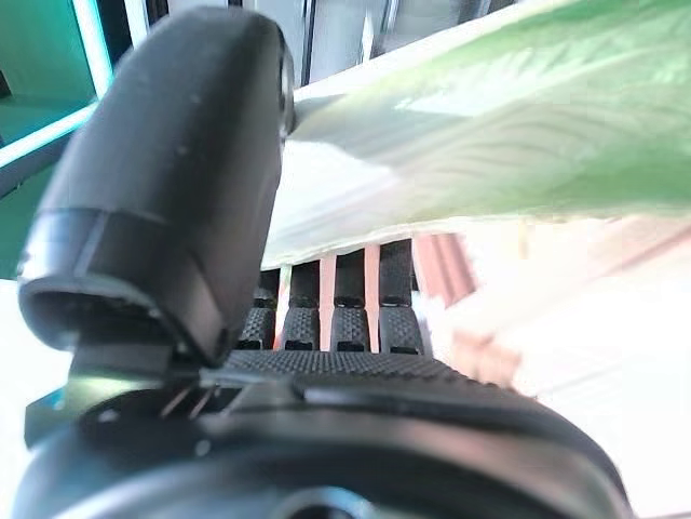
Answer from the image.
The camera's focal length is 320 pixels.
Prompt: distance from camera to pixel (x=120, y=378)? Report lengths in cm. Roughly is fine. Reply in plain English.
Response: From where the picture was taken, pixel (x=120, y=378) is about 5 centimeters away.

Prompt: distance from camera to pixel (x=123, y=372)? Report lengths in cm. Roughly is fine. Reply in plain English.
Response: Pixel (x=123, y=372) sits 5 centimeters from the camera.

